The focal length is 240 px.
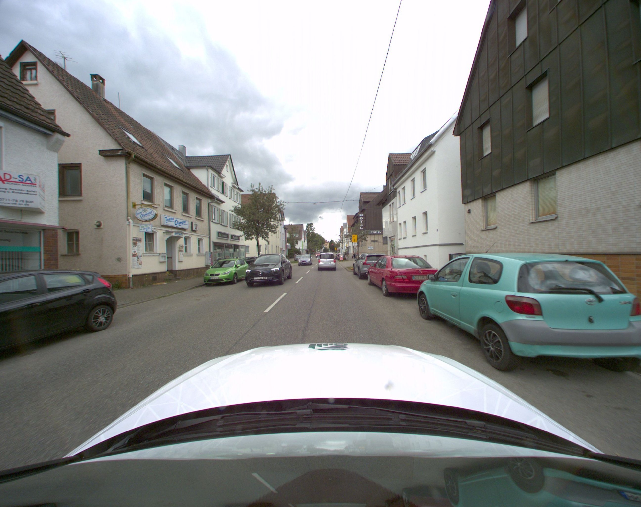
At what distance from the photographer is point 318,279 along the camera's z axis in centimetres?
1430

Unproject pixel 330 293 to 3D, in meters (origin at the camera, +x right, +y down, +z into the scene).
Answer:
(0.22, 1.54, 9.05)

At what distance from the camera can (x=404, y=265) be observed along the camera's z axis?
8303 millimetres

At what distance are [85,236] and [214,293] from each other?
7089 millimetres

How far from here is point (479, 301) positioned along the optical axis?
135 inches

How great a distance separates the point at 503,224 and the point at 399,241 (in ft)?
41.4

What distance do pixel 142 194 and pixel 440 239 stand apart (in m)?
16.3

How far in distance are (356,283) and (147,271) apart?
1091 cm

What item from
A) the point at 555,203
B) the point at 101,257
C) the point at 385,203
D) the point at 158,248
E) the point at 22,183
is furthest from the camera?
the point at 385,203

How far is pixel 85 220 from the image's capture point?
445 inches

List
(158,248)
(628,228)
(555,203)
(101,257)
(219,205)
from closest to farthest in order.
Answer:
(628,228) → (555,203) → (101,257) → (158,248) → (219,205)

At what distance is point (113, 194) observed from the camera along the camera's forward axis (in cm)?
1130

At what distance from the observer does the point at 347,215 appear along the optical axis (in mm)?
72408

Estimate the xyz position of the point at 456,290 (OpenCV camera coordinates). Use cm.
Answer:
(222, 64, 405)

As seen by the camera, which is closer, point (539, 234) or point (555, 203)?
point (555, 203)

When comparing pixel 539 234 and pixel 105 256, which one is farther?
pixel 105 256

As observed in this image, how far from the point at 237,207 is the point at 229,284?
14.6 metres

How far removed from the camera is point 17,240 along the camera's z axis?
7.47 m

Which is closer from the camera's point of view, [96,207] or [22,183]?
[22,183]

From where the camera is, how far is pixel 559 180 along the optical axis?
256 inches

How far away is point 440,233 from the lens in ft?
44.8

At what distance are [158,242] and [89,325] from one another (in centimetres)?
942

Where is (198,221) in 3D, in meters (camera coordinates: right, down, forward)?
(-9.37, -2.21, 17.83)
